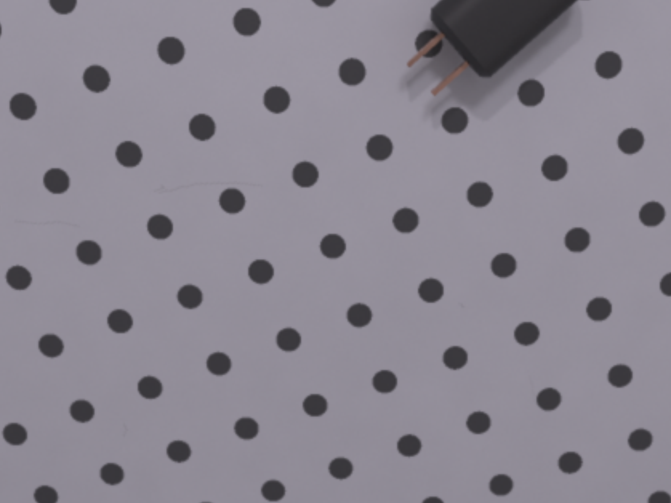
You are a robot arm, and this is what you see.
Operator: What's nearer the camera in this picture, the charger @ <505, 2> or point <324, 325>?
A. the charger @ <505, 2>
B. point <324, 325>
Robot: A
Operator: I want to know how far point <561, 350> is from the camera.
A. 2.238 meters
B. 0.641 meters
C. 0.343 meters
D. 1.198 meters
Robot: C
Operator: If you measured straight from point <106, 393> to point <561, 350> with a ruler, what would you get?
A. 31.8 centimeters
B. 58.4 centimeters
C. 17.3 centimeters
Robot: C
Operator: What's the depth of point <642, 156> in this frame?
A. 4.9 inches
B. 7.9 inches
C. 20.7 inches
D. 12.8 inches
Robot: D
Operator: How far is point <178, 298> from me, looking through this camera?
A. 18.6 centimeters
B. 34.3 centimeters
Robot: B
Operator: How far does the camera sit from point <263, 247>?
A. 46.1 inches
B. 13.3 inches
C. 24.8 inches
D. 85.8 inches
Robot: B
